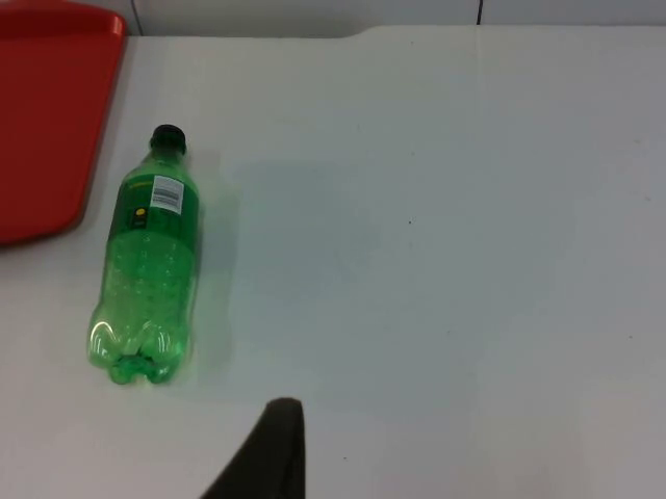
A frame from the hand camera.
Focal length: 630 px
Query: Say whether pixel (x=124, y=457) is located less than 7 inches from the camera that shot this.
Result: No.
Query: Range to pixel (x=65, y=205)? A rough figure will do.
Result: 56 centimeters.
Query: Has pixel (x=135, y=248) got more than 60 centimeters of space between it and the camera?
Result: No.
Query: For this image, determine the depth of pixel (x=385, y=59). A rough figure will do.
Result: 69 centimeters.
